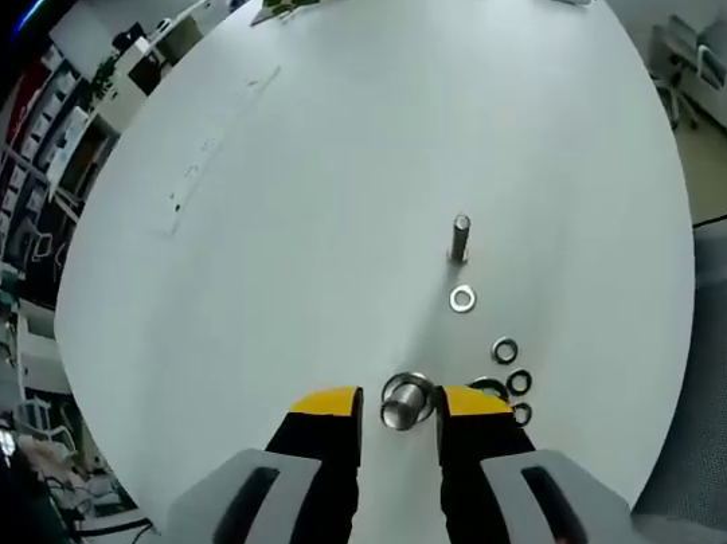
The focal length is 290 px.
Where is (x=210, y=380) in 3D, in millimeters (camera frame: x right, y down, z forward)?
(-152, 105, 234)

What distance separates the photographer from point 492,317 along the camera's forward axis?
18.7cm

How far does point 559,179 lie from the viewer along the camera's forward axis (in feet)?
0.646

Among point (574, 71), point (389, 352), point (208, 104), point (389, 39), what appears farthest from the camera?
point (208, 104)

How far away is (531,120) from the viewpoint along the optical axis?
0.716 feet

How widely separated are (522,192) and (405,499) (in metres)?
0.266

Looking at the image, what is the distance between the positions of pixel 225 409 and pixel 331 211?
0.210 meters

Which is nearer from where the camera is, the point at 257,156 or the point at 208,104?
the point at 257,156

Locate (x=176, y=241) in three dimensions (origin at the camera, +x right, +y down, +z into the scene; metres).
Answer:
(-0.233, -0.035, 0.296)

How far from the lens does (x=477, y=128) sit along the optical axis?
23.0 cm

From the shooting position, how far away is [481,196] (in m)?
0.212

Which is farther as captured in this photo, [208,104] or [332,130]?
[208,104]

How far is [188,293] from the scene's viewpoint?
26.7 cm

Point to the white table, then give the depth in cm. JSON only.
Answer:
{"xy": [282, 203], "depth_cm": 26.1}

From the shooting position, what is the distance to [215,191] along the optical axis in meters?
0.296

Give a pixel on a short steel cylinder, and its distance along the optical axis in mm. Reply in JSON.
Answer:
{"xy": [406, 402], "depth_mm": 127}

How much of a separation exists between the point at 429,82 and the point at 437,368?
0.958 feet

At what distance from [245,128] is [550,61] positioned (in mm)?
418

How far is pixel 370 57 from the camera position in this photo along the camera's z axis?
0.988ft

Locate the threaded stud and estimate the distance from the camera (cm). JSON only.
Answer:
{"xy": [460, 237], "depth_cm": 15.9}
